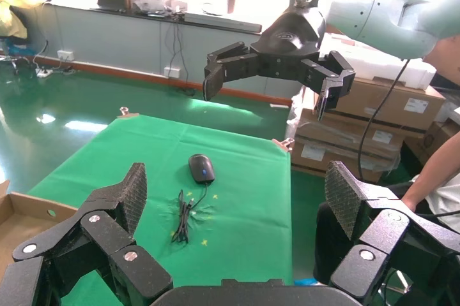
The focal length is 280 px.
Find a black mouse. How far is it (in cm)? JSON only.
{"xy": [201, 168], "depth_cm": 70.7}
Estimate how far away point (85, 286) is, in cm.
45.0
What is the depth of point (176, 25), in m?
2.73
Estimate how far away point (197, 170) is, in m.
0.71
